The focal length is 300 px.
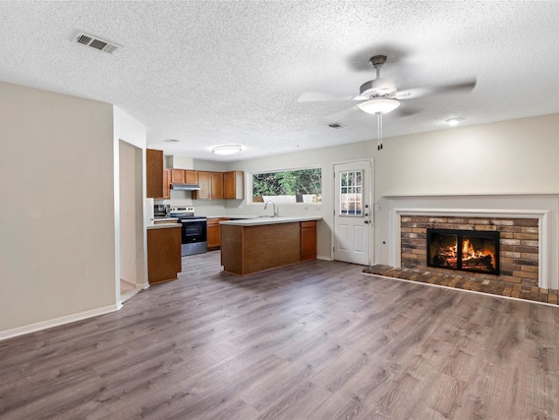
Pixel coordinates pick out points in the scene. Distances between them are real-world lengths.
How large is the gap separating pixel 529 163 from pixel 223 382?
500 centimetres

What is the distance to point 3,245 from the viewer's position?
9.26ft

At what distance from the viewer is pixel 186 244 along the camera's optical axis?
283 inches

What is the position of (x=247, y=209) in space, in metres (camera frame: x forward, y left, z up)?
(8.37, 0.92, 0.03)

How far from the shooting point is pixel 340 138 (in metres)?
5.70

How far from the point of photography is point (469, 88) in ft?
10.5

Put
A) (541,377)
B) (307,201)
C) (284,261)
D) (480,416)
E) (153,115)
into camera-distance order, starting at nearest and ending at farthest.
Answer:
1. (480,416)
2. (541,377)
3. (153,115)
4. (284,261)
5. (307,201)

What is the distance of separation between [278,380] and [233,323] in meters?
1.12

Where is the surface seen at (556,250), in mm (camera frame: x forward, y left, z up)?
(4174, -3824, -557)

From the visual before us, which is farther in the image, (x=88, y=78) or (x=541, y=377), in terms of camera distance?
(x=88, y=78)

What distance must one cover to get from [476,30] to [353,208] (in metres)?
4.27

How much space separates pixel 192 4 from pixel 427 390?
9.57 feet

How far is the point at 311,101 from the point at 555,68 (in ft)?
7.49

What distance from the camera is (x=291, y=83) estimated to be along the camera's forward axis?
3032 millimetres

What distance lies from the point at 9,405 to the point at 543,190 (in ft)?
20.2

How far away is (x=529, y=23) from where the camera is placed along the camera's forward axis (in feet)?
6.73

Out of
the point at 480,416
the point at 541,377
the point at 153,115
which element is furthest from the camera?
the point at 153,115

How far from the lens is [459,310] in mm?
3518

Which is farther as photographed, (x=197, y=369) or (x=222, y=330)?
(x=222, y=330)

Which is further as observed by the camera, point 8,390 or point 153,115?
point 153,115

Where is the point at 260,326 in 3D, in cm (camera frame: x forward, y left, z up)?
(308, 20, -120)

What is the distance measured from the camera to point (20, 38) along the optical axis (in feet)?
6.98

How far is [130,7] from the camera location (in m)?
1.81
